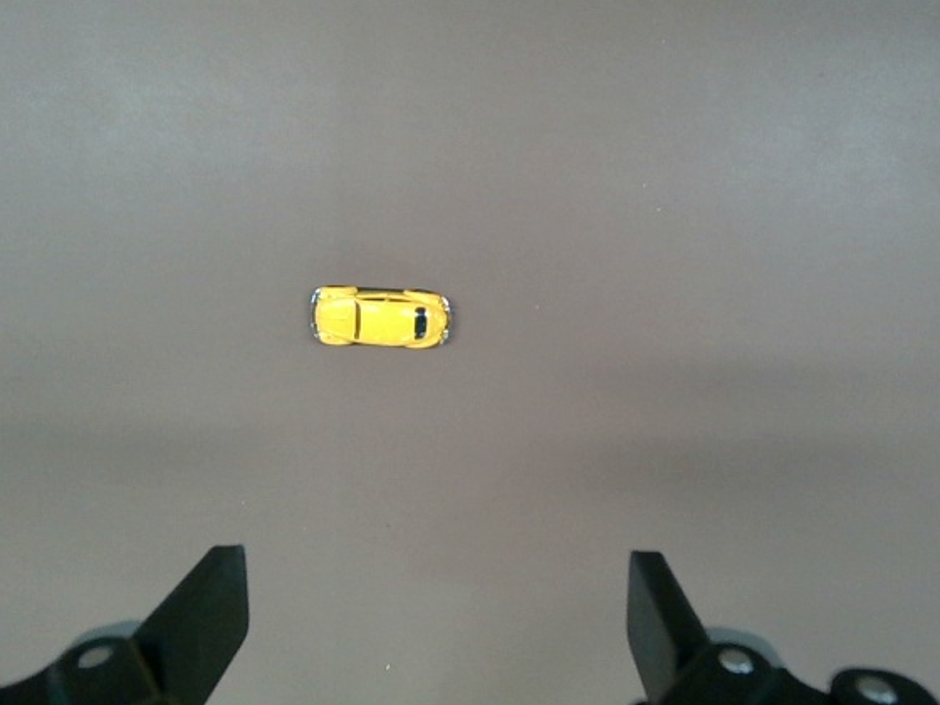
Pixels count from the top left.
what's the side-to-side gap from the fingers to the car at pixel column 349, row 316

It comes to 93 mm to the left.

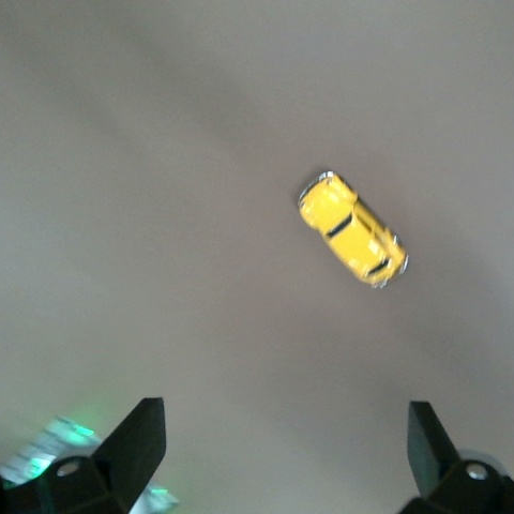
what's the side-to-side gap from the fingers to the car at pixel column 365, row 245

It comes to 53 mm to the right.

